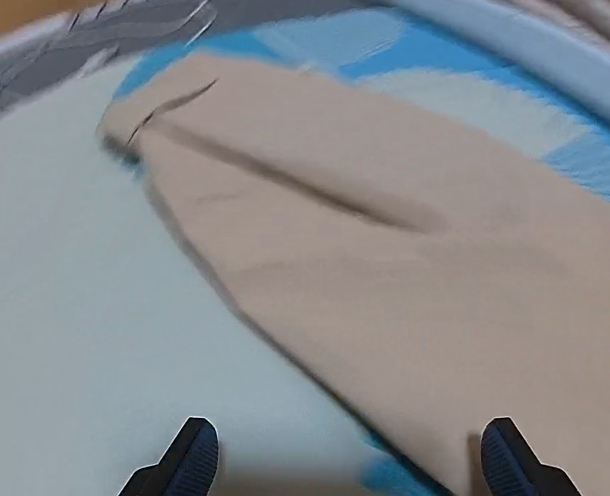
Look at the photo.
whats closer to the camera the surface at 55,495 or the surface at 229,331

Should be the surface at 55,495.

Check whether the distance from the camera to the surface at 215,352 is below 70 mm. (Y/N)

N.

What depth would a depth sensor at the camera report for the surface at 388,373? No need to be exact.

Roughly 141 mm.

How much distance separates the camera from the surface at 111,450? No need to be exact.

About 122 mm from the camera.

Is the gap between the camera and the surface at 368,135 smaller than 300 mm? (Y/N)

Y.

